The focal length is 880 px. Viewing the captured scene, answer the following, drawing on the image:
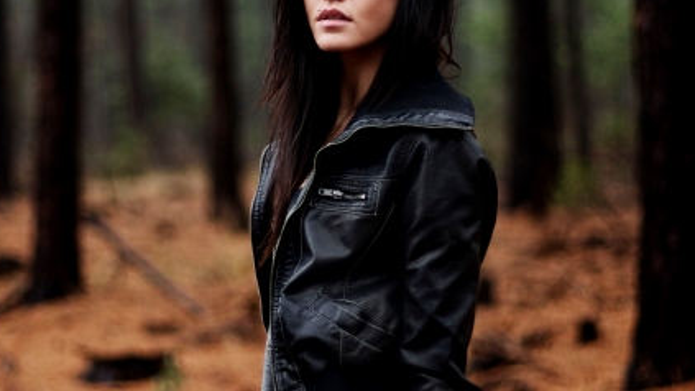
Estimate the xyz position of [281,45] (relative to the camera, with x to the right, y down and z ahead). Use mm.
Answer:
(-166, -380, 2201)

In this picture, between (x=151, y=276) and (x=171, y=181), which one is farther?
(x=171, y=181)

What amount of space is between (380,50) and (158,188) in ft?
63.0

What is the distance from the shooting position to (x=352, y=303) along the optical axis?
71.9 inches

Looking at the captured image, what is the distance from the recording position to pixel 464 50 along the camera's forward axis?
35.4m

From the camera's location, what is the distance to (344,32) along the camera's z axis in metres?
1.94

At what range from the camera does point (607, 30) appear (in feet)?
74.5

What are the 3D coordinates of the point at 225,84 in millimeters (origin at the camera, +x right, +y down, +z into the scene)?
(-1996, -1826, 14356)

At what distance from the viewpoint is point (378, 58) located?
6.75ft

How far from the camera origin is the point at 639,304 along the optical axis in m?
5.92

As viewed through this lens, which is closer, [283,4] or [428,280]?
[428,280]

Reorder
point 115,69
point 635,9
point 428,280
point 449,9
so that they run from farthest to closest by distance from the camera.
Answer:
point 115,69
point 635,9
point 449,9
point 428,280

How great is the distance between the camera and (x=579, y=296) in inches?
358

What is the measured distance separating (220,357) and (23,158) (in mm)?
27371

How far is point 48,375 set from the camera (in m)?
7.60

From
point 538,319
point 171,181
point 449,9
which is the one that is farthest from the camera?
point 171,181

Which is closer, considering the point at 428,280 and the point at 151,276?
the point at 428,280

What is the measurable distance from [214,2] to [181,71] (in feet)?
44.1

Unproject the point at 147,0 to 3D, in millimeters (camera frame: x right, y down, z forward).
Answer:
(-8777, -8539, 38197)

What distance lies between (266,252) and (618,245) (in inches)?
356

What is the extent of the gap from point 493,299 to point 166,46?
66.3 ft

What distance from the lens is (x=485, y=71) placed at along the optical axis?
28.7m

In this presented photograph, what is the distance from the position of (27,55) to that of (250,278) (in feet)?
86.4
